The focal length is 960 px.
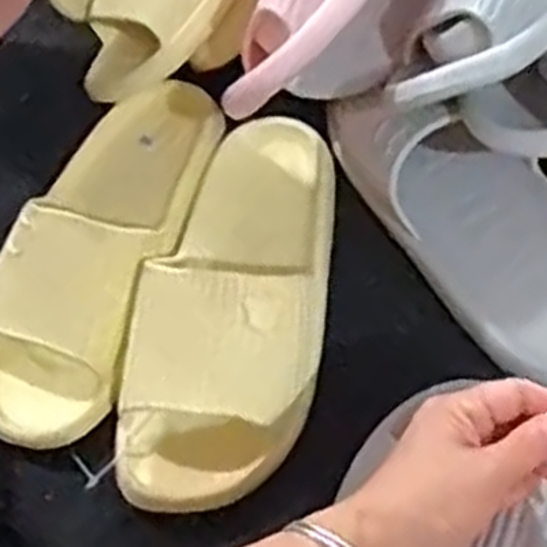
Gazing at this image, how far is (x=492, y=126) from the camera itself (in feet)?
1.742

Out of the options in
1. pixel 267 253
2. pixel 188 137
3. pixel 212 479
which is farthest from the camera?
pixel 188 137

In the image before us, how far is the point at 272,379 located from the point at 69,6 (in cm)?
32.5

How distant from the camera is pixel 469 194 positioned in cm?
59.5

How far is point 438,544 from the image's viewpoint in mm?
395

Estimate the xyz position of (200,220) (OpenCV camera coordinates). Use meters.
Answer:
(-0.045, -0.033, 0.606)

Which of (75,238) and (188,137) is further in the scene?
(188,137)

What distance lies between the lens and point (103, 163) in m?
0.651

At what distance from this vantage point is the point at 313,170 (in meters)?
0.613

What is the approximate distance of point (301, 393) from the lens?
1.761 feet

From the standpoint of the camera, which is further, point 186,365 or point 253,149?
point 253,149

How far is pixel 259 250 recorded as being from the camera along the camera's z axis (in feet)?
1.911

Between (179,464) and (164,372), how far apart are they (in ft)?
0.164

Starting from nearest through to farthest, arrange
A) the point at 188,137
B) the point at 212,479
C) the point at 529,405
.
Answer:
the point at 529,405 → the point at 212,479 → the point at 188,137

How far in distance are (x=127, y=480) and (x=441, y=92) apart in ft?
0.878

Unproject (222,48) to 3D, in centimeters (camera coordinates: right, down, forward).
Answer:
(-3.4, -15.2, 65.1)

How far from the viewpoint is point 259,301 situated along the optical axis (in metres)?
0.536

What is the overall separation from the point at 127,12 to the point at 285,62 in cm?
17.5

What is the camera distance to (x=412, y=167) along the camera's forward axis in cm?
61.1

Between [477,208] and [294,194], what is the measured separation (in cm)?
11.5

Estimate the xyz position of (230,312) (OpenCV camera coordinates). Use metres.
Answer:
(-0.023, 0.021, 0.531)

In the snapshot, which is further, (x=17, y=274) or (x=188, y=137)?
(x=188, y=137)

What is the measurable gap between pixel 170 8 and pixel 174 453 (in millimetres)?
279
